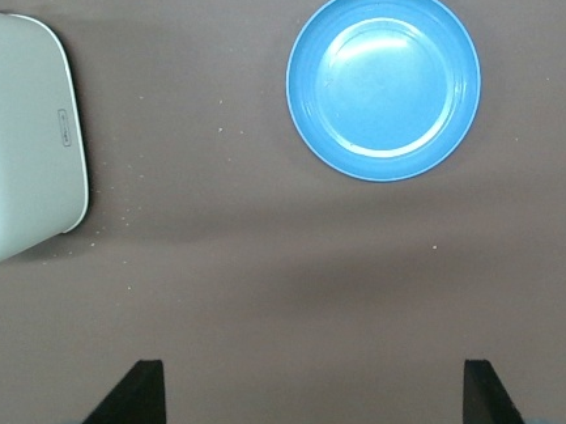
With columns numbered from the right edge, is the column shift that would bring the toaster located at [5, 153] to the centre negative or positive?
negative
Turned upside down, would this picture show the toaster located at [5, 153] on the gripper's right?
yes
